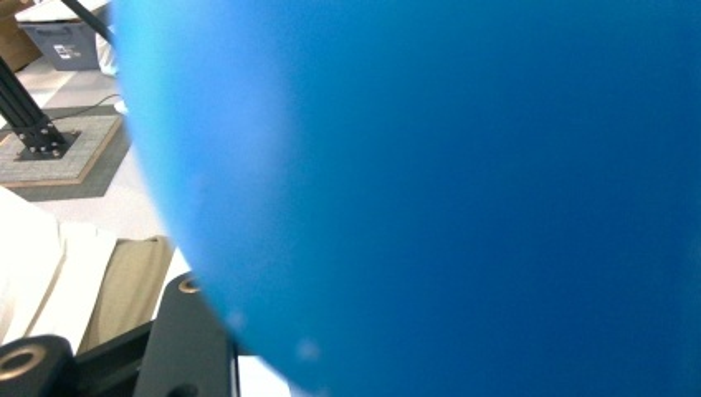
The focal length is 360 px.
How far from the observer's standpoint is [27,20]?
5.587ft

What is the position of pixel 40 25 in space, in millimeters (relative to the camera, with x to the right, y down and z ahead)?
(-1483, -824, 1714)

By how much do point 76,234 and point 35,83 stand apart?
78.61 inches

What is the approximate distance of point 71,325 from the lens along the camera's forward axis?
291mm

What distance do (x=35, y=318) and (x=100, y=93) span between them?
178.0 cm

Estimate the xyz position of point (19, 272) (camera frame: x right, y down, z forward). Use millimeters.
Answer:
(-269, 61, 290)

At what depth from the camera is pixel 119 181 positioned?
4.158 ft

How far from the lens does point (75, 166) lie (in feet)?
4.272

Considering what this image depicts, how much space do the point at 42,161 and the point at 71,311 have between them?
1.390 m

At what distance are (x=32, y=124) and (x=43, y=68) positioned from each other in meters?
0.858

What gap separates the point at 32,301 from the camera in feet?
0.934

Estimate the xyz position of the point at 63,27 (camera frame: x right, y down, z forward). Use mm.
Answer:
(-1371, -816, 1710)

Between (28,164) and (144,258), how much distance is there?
134.8 cm

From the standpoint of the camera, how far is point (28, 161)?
4.336ft

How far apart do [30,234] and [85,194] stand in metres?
1.097

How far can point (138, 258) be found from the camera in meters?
0.376

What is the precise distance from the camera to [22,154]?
1.346m

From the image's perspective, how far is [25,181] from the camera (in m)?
1.246
